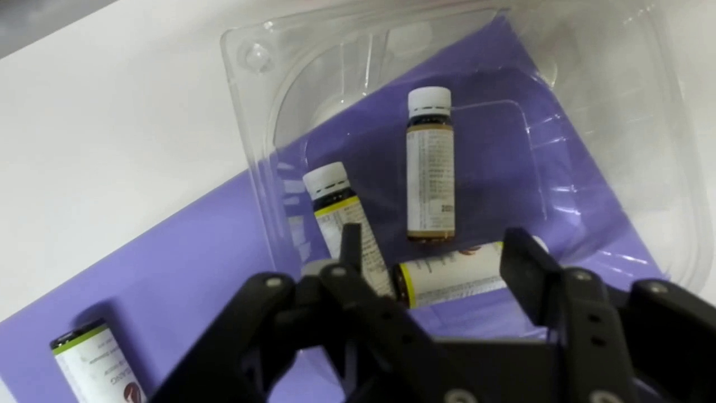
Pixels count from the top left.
Along its longest axis, the upright-pointing bottle at (430, 179) measures 79 millimetres.
The upright-pointing bottle at (430, 179) has a width of 24 millimetres.
From where the picture was taken, the upright-pointing bottle at (430, 179) is about 202 millimetres away.
The range from the camera to the crosswise bottle at (456, 273) is 203 millimetres.
